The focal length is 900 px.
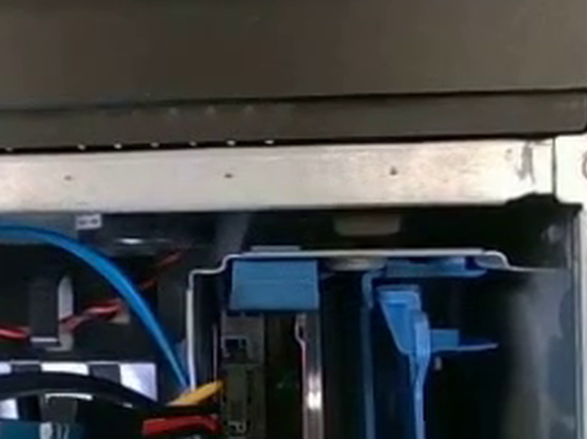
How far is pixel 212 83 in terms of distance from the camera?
0.156 m

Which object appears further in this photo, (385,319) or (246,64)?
(385,319)

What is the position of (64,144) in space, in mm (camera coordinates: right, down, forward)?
(-41, -13, 156)

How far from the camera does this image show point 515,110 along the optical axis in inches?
6.20

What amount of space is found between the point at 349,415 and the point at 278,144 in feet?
0.254

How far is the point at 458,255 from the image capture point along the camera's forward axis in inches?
6.74

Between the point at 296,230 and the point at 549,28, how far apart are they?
57mm

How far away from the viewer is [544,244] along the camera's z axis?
172 millimetres

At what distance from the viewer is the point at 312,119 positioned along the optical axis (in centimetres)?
15.7

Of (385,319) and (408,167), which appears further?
(385,319)

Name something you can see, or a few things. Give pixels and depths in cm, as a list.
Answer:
- disk (242, 383): 17.3 cm
- blue bracket (271, 285): 16.8 cm

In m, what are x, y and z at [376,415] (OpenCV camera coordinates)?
(0.018, 0.045, 0.208)

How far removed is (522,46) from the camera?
15.7cm

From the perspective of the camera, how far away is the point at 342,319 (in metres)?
0.206

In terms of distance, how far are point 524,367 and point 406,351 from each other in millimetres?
30

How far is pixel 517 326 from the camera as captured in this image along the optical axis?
20.6 centimetres

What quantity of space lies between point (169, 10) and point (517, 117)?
2.45 inches

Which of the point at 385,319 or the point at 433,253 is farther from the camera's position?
the point at 385,319
